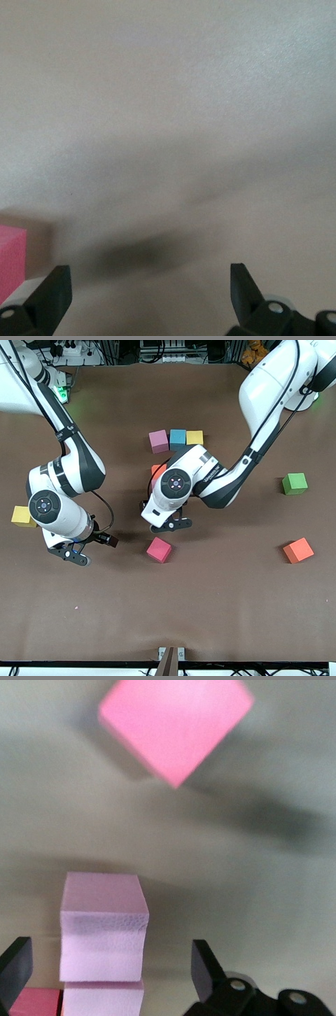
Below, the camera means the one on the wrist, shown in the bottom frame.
Question: How far ahead of the fingertips is the pale pink cube @ column 104, row 925, measured along the gripper's pointing direction?
Answer: 0.6 in

Question: Determine, in the wrist camera frame, whether the TCP must shift up or down to point straight at the pale pink cube @ column 104, row 925.
Answer: up

